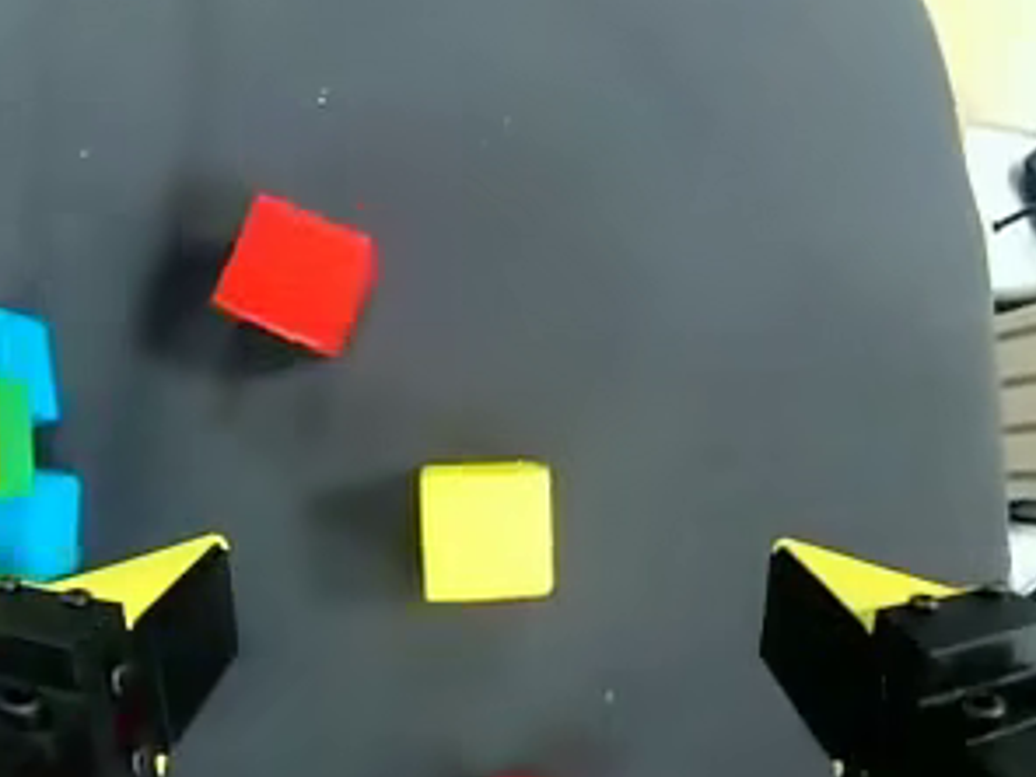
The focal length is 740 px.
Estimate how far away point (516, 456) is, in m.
0.198
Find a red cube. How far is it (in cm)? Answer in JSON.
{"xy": [295, 281], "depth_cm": 17.2}
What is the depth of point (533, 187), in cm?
21.4
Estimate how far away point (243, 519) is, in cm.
18.8
